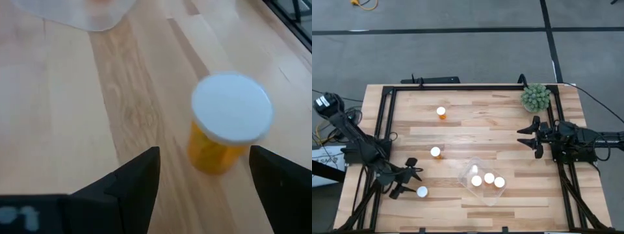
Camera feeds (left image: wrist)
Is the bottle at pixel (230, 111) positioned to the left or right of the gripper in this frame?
right
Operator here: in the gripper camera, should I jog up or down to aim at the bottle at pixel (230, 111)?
up
